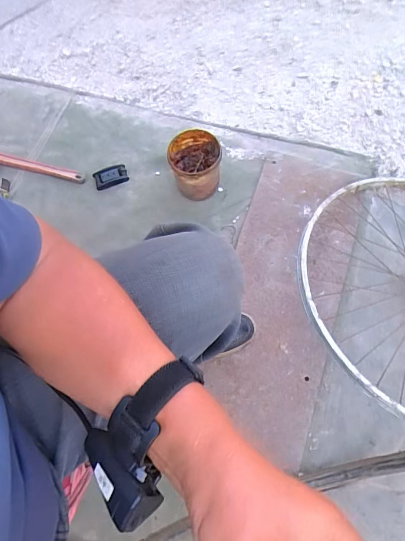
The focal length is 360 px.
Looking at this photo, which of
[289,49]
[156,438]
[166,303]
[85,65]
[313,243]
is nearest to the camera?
[156,438]

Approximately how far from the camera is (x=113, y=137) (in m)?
1.039

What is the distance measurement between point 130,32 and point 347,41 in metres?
0.692

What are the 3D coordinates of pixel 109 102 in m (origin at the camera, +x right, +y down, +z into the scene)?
(-0.280, -0.507, 1.098)

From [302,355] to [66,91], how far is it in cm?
101.0

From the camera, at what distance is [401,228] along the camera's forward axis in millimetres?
864

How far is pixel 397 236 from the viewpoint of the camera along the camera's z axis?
2.833ft

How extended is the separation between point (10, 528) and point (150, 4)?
1.609 metres

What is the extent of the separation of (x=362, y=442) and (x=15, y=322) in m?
0.737

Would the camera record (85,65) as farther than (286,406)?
Yes

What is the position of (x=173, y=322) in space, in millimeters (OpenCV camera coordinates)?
(-27, 48, 337)

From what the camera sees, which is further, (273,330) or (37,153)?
(37,153)

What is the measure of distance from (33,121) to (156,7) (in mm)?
659

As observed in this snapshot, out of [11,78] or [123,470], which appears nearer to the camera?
[123,470]

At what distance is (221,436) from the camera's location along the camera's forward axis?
0.230 meters

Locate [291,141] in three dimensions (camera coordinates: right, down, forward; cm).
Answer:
(23.8, -34.6, 97.7)

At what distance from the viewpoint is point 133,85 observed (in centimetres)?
110.3

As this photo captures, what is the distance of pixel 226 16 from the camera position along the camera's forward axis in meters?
1.127

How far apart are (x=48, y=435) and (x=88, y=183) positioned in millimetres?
740

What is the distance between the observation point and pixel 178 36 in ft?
3.738

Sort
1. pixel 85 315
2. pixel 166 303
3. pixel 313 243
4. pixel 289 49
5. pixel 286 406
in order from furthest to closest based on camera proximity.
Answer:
pixel 289 49, pixel 313 243, pixel 286 406, pixel 166 303, pixel 85 315

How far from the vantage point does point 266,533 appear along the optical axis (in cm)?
19.0

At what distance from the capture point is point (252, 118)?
1014 mm
